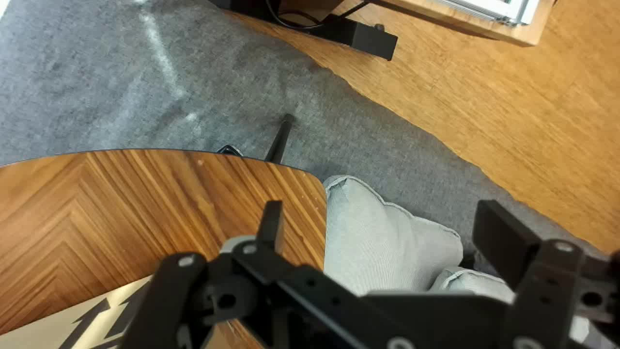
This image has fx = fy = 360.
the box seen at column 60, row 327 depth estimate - 24.4 centimetres
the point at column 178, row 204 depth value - 26.7 centimetres
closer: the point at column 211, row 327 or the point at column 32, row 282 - the point at column 211, row 327
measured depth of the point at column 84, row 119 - 70.0 centimetres
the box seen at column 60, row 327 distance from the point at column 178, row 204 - 11.2 centimetres
